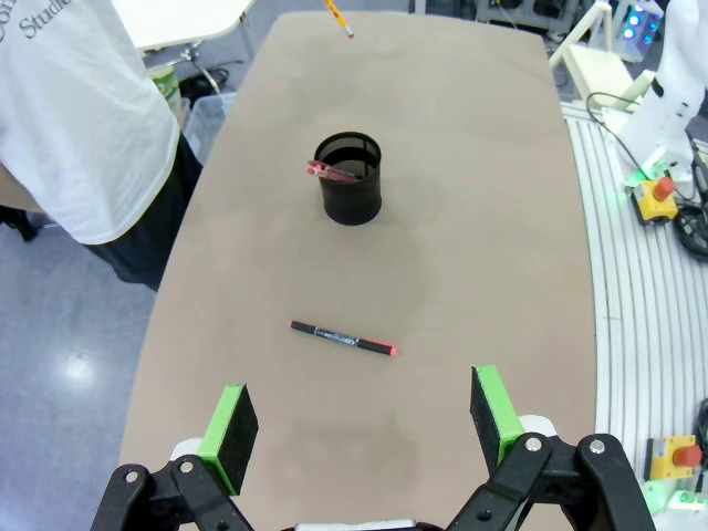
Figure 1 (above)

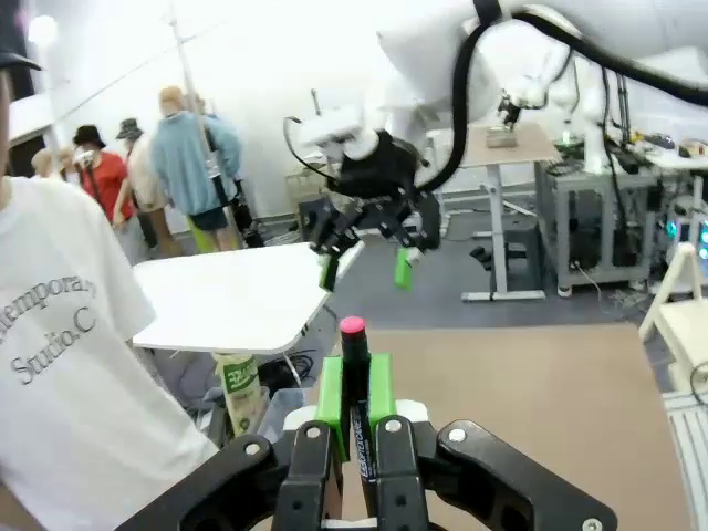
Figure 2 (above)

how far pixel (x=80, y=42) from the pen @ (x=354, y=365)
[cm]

649.4

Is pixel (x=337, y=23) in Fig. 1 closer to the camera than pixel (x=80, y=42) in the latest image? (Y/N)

Y.

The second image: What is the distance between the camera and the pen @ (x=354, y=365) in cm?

14.0

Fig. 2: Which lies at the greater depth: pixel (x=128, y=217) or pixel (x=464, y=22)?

pixel (x=128, y=217)

